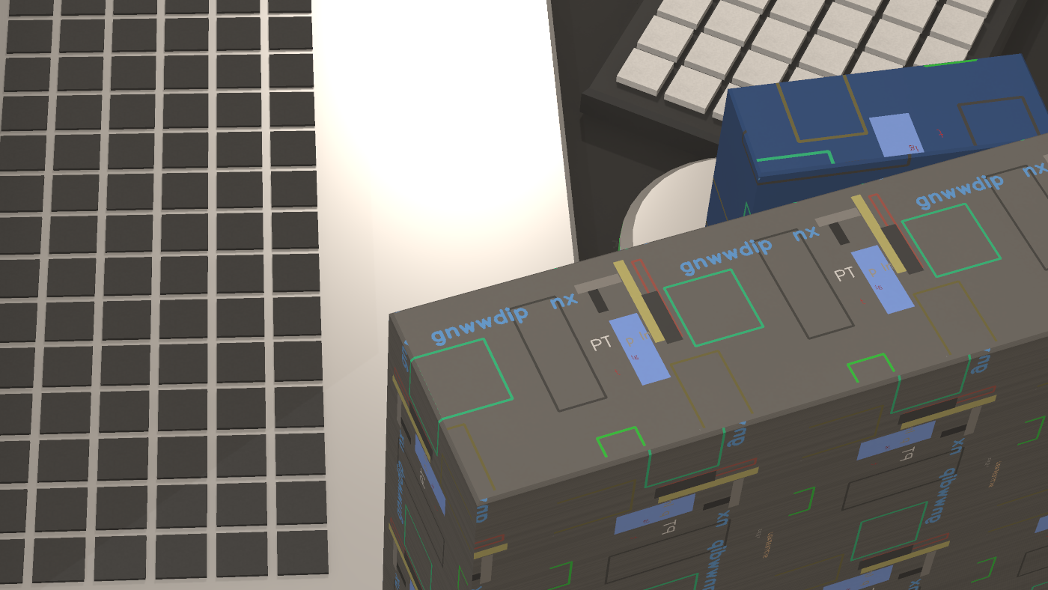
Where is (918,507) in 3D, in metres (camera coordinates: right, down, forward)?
(0.093, 0.050, 0.629)

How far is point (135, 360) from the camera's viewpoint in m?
0.888

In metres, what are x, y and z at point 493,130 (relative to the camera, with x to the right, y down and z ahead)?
(-0.011, -0.059, 0.962)

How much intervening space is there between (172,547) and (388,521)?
0.216 m

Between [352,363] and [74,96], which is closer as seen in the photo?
[352,363]

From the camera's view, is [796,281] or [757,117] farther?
[757,117]

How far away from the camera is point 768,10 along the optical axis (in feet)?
3.299

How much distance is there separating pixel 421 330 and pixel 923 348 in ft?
0.361

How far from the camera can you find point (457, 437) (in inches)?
22.21

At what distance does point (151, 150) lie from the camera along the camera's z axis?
3.105 feet

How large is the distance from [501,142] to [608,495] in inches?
15.78

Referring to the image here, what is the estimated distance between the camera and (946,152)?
750 mm

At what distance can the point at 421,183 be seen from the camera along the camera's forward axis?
3.100 feet

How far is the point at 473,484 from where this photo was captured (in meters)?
0.557

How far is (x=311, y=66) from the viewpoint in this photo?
0.976m

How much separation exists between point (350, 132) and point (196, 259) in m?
0.080

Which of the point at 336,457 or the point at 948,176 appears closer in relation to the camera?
the point at 948,176
